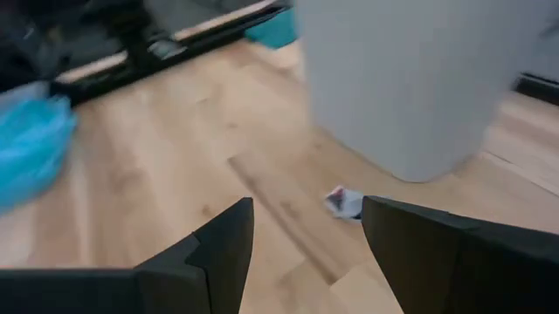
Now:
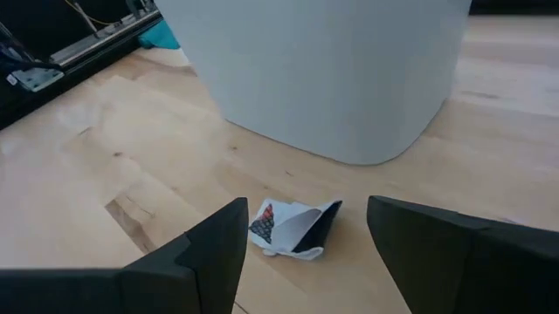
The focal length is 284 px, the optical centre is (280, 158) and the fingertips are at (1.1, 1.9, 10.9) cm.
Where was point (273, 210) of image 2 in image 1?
[343, 192]
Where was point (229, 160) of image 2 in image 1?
[312, 154]
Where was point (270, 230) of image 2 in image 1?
[340, 203]
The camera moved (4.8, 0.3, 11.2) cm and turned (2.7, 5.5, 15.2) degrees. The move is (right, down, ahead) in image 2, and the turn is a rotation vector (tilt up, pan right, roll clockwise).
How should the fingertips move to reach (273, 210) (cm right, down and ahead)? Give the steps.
Match in image 1: (343, 192)
Lens distortion: small
With the camera's turn undone = (343, 192) rotated by (-2.7, -5.5, -15.2) degrees = (324, 191)
Parallax in x = 324 - 273 = 51 px
Pixels from centre = 324 - 280 = 44 px
Depth = (focal length * move right - pixels from centre * move ahead) / parallax = (284 * 4.8 - 44 * 11.2) / 51 = (1363.2 - 492.8) / 51 = 870.4 / 51 = 17.1 cm
Right of the camera = (x - centre x) * depth / focal length = (273 - 280) * 17.1 / 284 = -0.4 cm
Down from the camera = (y - centre y) * depth / focal length = (210 - 158) * 17.1 / 284 = 3.1 cm
Offset = (right, down, depth) - fingertips = (-0.4, 3.1, 17.1) - (1.1, 1.9, 10.9) = (-1.5, 1.2, 6.2) cm
Would the fingertips close on that exact spot? no
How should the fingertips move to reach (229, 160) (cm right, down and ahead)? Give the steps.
Match in image 1: (312, 154)
Lens distortion: small
With the camera's turn undone = (312, 154) rotated by (-2.7, -5.5, -15.2) degrees = (285, 163)
Parallax in x = 285 - 229 = 56 px
Pixels from centre = 285 - 280 = 5 px
Depth = (focal length * move right - pixels from centre * move ahead) / parallax = (284 * 4.8 - 5 * 11.2) / 56 = (1363.2 - 56) / 56 = 1307.2 / 56 = 23.3 cm
Right of the camera = (x - centre x) * depth / focal length = (229 - 280) * 23.3 / 284 = -4.2 cm
Down from the camera = (y - centre y) * depth / focal length = (160 - 158) * 23.3 / 284 = 0.2 cm
Offset = (right, down, depth) - fingertips = (-4.2, 0.2, 23.3) - (1.1, 1.9, 10.9) = (-5.3, -1.7, 12.4) cm
Would the fingertips close on that exact spot? no
